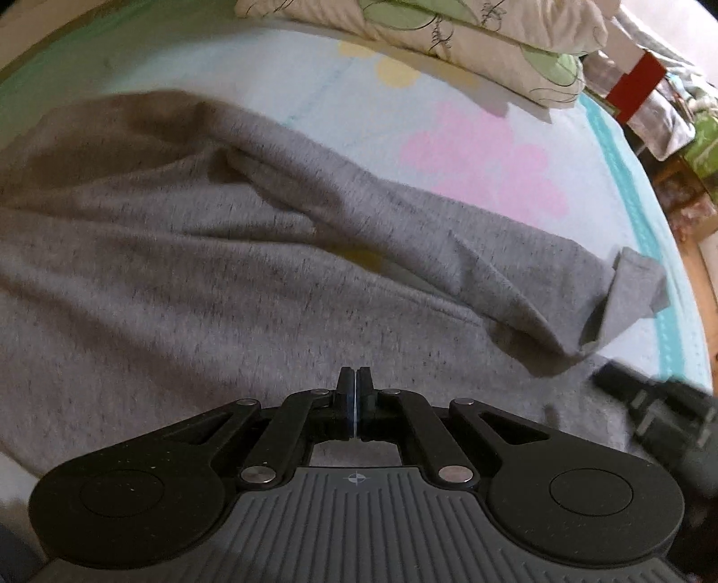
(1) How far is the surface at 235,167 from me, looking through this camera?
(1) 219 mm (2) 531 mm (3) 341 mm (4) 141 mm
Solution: 1
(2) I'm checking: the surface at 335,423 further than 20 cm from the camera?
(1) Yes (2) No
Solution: 2
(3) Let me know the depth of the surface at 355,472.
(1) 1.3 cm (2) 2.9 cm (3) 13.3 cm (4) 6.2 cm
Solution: 4
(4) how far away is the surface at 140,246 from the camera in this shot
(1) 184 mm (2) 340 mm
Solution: 1
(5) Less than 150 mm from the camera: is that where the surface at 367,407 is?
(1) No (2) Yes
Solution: 2
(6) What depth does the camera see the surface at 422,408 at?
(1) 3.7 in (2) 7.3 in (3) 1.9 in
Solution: 1
